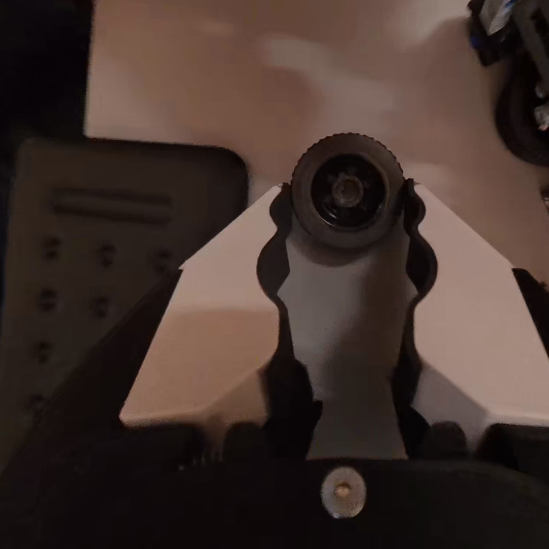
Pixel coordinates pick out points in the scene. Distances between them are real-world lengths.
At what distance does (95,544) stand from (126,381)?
2.6 cm

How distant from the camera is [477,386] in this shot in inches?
2.52

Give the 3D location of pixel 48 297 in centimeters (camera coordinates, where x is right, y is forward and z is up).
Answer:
(-8.9, 18.3, -0.7)

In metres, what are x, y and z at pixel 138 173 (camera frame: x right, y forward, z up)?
(-0.053, 0.166, 0.042)

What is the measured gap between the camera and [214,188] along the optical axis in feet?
0.528

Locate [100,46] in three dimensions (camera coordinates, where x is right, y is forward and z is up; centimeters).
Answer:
(-7.8, 18.5, 10.6)

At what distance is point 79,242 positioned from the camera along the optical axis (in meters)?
0.177

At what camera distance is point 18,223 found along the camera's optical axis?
0.184 m

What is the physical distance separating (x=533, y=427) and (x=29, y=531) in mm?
71

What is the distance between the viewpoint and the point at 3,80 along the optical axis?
0.741 ft

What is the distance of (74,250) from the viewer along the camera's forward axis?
0.178 metres

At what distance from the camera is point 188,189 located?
0.162m

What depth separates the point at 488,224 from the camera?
0.147 m

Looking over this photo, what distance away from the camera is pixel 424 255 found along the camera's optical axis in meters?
0.096
